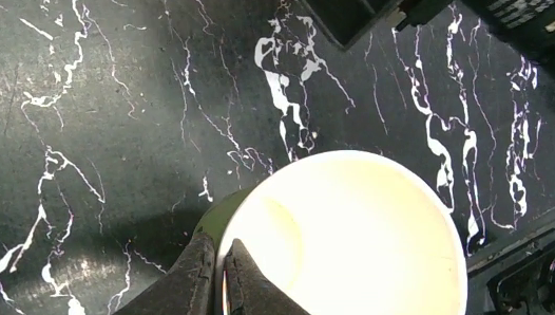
measured depth of pixel (x=284, y=1): 0.314 meters
measured depth of pixel (x=188, y=285): 0.097 meters
range pixel (x=188, y=285) to pixel (x=284, y=1): 0.255 meters
lens-to-pixel (x=148, y=195) distance: 0.256 meters
sensor-to-pixel (x=283, y=132) distance: 0.311 meters
front-most of pixel (x=342, y=32), pixel (x=223, y=247): pixel (x=223, y=247)
